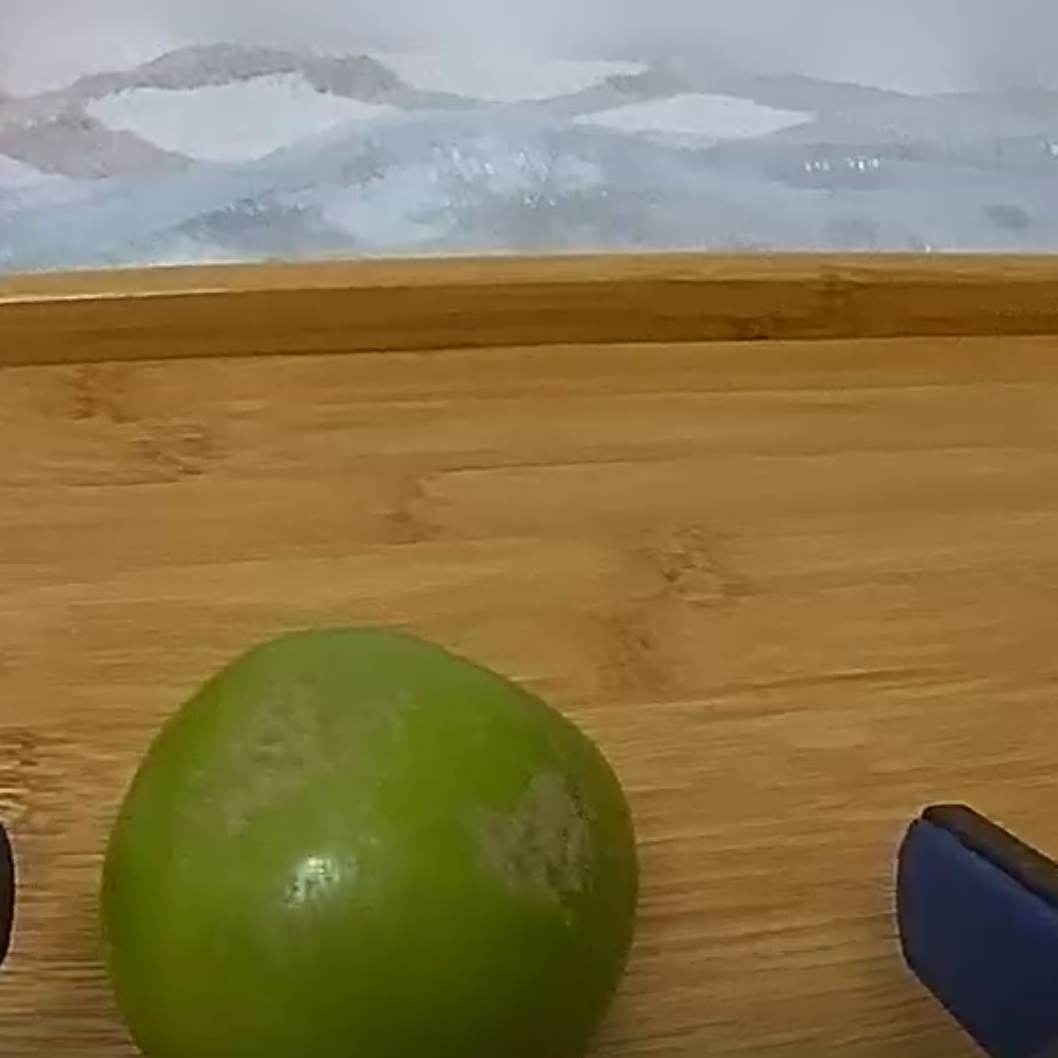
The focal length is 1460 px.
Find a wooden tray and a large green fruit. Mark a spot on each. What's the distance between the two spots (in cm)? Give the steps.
Wooden tray: at (846, 543), depth ≈ 26.1 cm
Large green fruit: at (369, 869), depth ≈ 12.9 cm
Offset in the image plane ≈ 8.2 cm
Depth offset = 26.1 − 12.9 = 13.2 cm
Straight-line distance = √(offset in the image plane² + depth offset²) = √(8.2² + 13.2²) = 15.5 cm
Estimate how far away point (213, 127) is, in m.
0.47
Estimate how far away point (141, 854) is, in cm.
14.0
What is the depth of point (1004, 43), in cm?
61.8
